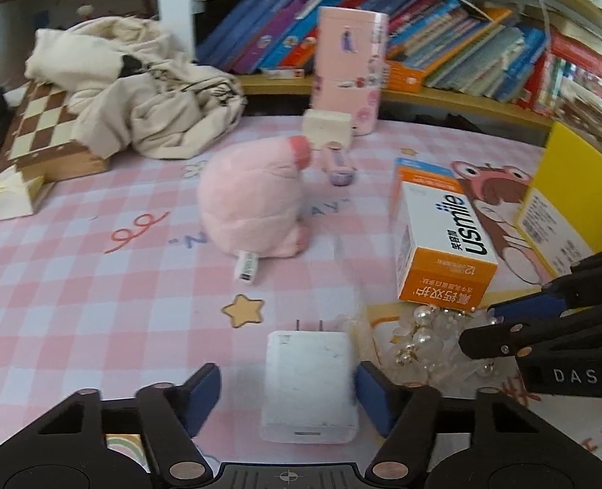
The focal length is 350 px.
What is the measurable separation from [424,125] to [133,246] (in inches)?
17.54

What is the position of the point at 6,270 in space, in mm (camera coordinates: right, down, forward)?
(-262, 13, 227)

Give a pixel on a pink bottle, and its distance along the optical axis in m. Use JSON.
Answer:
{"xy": [350, 70], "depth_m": 0.373}

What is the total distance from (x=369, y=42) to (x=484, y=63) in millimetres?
326

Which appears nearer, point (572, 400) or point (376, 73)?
point (572, 400)

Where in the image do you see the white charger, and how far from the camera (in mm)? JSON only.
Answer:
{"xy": [309, 385], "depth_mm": 130}

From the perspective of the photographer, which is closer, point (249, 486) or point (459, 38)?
point (249, 486)

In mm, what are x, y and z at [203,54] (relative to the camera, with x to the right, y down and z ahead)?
(-150, -306, 476)

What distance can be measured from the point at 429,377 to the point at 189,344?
0.462 ft

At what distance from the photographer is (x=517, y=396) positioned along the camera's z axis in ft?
0.558

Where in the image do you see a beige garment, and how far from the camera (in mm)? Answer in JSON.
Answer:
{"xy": [145, 91], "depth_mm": 339}

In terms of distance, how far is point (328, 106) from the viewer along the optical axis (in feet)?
1.346

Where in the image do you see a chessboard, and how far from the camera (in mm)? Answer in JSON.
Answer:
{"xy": [46, 128], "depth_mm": 310}

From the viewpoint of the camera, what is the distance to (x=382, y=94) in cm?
48.7

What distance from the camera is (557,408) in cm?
16.2

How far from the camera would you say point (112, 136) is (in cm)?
32.2

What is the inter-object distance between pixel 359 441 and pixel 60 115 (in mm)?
436

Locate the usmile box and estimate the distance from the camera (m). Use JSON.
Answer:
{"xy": [443, 239], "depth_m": 0.187}

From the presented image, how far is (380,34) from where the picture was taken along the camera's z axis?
13.78 inches

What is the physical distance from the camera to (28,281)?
0.720 feet

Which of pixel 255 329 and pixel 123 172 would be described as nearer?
pixel 255 329

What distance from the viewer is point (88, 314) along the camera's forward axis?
201 millimetres

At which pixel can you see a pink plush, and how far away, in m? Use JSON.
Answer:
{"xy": [255, 202], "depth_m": 0.204}
